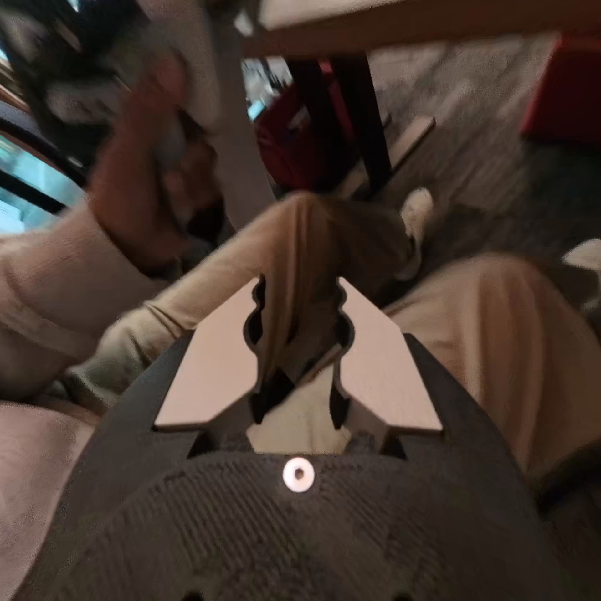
From the red bag at (292, 136) to the knee at (309, 227) it is 79.8cm.
The depth of the knee at (309, 227) is 35.5cm.
A string stretched from the spot at (77, 106) to the spot at (467, 30) would measure 24.6cm.
Relative to the camera, the red bag at (292, 136) sits at a depth of 95.8cm.
The spot at (575, 105) appears at a camera distance of 64.3cm.
Of the spot at (16, 129) and the spot at (373, 194), the more remote from the camera is the spot at (373, 194).
